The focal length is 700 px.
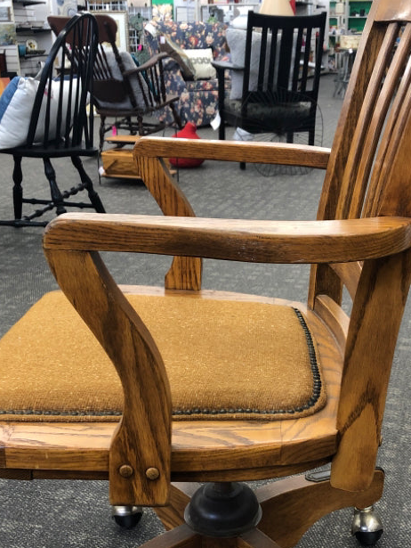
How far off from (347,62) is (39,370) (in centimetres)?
896

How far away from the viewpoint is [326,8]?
40.8 ft

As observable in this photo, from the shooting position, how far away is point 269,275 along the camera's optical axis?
2791 millimetres

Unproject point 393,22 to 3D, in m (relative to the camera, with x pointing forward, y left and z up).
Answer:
(1.05, -0.28, 0.37)

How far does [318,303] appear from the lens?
3.81ft

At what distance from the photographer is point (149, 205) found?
160 inches

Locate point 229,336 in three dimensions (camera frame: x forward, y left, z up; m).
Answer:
(0.96, -0.03, -0.09)

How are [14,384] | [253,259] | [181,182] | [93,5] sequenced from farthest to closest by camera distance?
1. [93,5]
2. [181,182]
3. [14,384]
4. [253,259]

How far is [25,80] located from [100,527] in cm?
224

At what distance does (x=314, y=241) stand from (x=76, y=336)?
0.41m

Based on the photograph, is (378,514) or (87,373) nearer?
(87,373)

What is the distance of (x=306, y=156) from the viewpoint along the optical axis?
117 cm

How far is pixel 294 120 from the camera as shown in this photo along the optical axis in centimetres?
473

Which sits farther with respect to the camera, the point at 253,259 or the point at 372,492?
the point at 372,492

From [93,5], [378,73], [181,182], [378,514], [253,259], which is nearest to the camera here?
[253,259]

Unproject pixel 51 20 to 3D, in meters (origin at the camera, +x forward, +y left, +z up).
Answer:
(6.94, 1.46, 2.41)

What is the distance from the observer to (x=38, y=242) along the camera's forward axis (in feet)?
10.6

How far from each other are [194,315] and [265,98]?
3.91m

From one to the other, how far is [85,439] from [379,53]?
733mm

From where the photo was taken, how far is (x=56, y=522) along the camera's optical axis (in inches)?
53.9

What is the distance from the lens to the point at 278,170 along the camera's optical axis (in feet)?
16.5

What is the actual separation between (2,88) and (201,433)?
498cm

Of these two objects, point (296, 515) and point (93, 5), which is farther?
point (93, 5)
